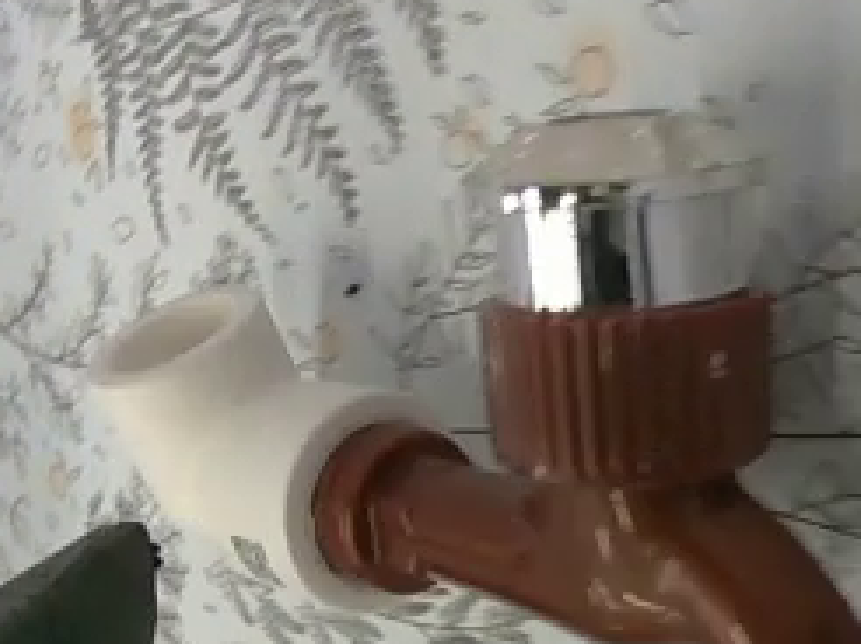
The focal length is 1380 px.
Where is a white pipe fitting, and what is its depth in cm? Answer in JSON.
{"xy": [229, 432], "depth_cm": 21.8}
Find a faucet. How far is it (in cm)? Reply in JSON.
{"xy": [617, 526], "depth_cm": 16.4}
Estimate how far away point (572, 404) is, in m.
0.160
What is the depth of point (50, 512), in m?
0.375
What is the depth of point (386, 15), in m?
0.246
